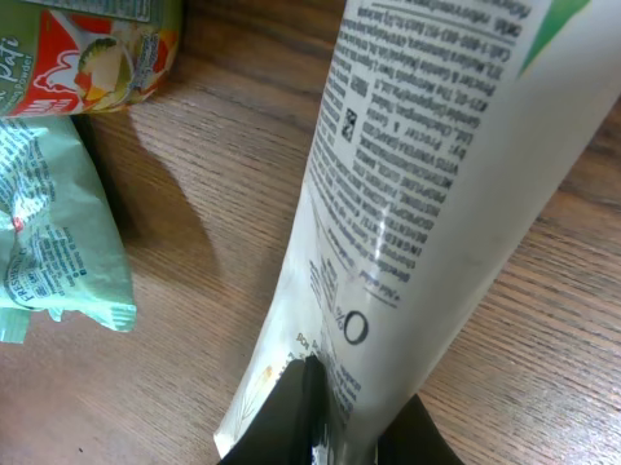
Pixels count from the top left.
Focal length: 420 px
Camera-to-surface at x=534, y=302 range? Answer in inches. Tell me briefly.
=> About 4.0 in.
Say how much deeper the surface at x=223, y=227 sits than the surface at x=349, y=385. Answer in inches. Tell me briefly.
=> 2.7 in more distance.
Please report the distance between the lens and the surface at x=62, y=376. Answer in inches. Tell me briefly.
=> The surface at x=62, y=376 sits about 8.9 in away.
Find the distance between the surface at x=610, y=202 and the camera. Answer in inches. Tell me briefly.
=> Somewhere near 3.4 in.
